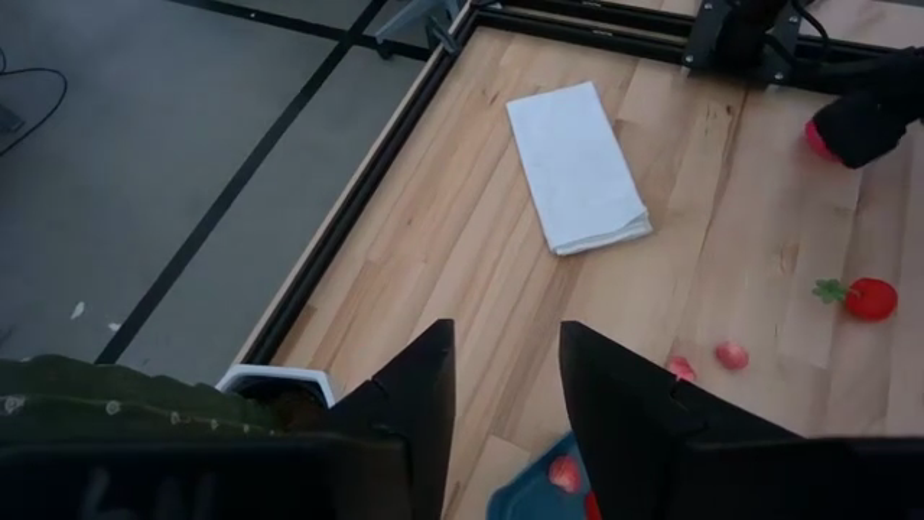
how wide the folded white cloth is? ~12.0 cm.
